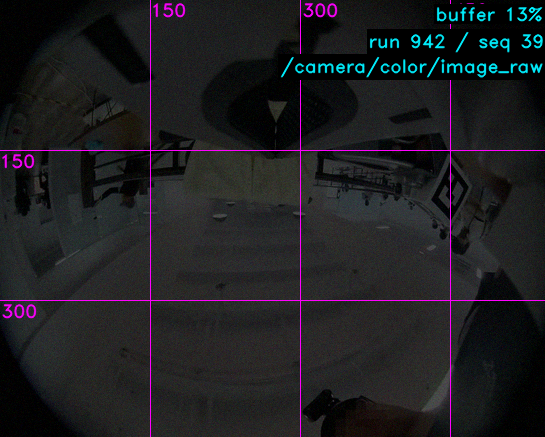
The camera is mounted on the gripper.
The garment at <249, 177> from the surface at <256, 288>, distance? 11.5 feet
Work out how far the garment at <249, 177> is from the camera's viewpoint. 0.6 feet
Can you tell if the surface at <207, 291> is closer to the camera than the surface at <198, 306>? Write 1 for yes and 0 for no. 0
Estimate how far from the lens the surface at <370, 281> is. 10.1 feet
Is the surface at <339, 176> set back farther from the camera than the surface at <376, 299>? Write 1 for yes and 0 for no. 0
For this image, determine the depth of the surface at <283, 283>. 11.2 feet
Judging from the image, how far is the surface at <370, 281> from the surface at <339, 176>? 12.0 feet
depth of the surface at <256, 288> 10.3 feet
